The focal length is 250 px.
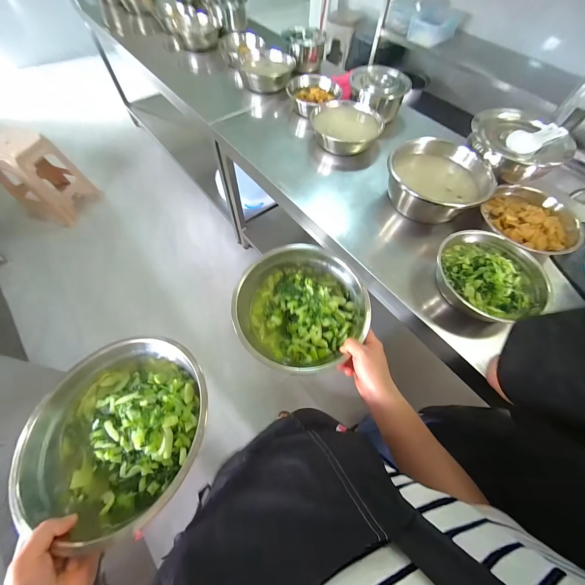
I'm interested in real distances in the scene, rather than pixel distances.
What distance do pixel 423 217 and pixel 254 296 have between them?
64.5 centimetres

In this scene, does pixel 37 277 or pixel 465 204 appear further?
pixel 37 277

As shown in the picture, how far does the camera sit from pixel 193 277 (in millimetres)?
1547

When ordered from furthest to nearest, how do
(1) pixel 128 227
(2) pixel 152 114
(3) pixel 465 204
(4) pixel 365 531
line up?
(2) pixel 152 114, (1) pixel 128 227, (3) pixel 465 204, (4) pixel 365 531

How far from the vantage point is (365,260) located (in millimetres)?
777

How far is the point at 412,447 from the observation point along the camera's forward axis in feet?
1.06

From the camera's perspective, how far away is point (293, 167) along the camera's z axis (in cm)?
98.1

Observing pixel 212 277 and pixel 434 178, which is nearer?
pixel 434 178

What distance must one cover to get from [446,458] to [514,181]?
3.003ft

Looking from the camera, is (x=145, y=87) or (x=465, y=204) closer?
(x=465, y=204)

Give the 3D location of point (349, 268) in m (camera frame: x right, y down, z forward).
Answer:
(0.106, -0.045, 0.465)

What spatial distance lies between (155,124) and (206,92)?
638mm

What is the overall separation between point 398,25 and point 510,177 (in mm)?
1833

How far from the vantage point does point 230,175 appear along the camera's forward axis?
1.21 metres

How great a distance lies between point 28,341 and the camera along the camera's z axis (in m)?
1.34

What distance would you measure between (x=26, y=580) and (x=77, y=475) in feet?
0.37

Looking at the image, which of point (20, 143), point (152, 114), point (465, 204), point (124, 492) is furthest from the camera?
point (152, 114)

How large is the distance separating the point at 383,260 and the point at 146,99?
7.936ft

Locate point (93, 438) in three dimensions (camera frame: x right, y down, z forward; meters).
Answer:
(-0.266, 0.195, 0.335)

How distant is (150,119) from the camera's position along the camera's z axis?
210.2 centimetres

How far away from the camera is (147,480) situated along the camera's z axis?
32.1cm

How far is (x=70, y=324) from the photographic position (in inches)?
51.81

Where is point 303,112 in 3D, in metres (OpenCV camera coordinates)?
(0.044, -0.756, 1.055)
